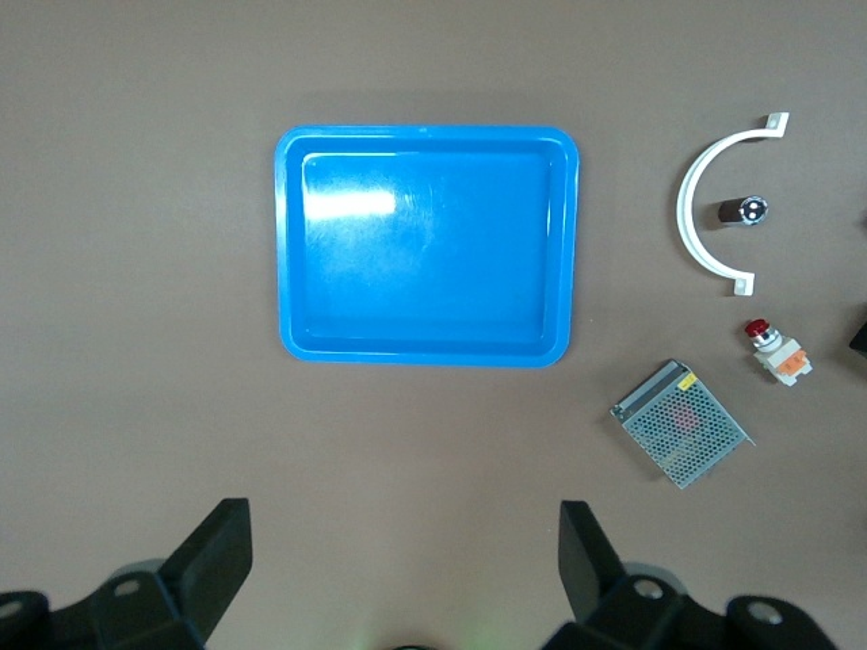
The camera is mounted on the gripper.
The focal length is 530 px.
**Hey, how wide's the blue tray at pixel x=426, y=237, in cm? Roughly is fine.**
Around 33cm.

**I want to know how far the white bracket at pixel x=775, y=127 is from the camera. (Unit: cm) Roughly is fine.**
Around 56cm.

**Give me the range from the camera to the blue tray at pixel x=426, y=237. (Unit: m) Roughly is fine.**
Around 0.61m.

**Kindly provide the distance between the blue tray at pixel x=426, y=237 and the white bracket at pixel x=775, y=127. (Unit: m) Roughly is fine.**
Around 0.39m.

